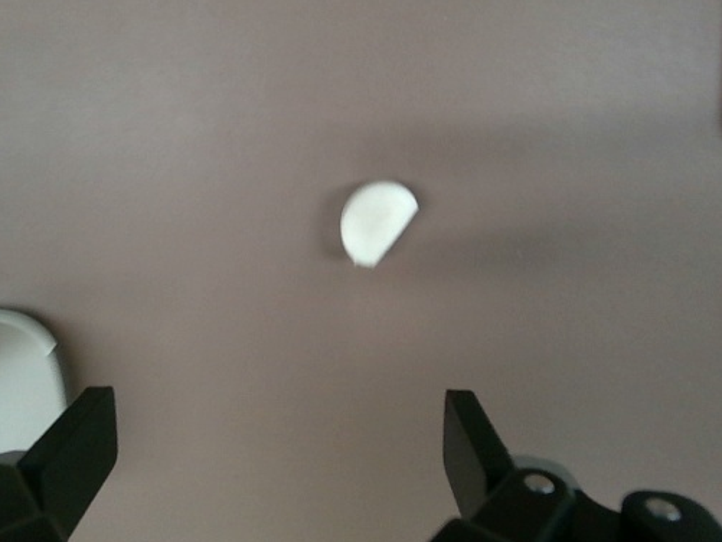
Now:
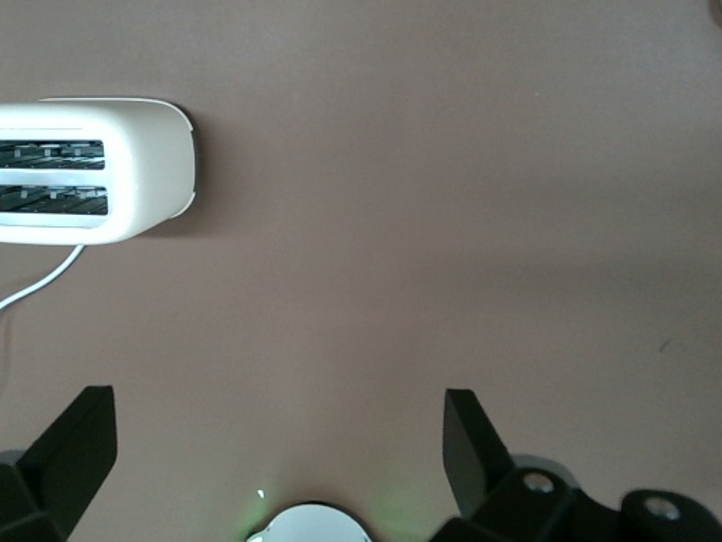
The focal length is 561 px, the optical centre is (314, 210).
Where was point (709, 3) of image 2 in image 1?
[720, 119]
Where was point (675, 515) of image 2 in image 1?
on the gripper
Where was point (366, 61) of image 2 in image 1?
[286, 230]
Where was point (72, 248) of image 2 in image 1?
out of view
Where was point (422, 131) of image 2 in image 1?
[373, 314]
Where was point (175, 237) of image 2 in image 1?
hidden
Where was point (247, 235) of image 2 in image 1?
[150, 472]
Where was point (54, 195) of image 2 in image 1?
out of view
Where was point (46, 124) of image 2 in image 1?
out of view
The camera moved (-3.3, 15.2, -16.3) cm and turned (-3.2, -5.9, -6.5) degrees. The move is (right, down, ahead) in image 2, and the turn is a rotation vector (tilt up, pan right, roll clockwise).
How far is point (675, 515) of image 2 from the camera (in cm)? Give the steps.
Same point in image 1: it moves with the camera, so can't triangulate
Depth ≈ 9.3 cm
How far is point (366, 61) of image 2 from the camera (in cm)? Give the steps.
Same point in image 1: (286, 230)
Lens distortion: small
With the camera's turn undone = (286, 230) rotated by (3.2, 5.9, 6.5) degrees = (343, 199)
Disparity in y = 199 - 61 = 138 px
Pixels from centre = 199 - 210 = -11 px
Depth = (focal length · move down - pixels from centre · move ahead) / disparity = (561 · 15.2 - (-11) · (-16.3)) / 138 = (8527.2 - 179.3) / 138 = 8347.9 / 138 = 60.5 cm
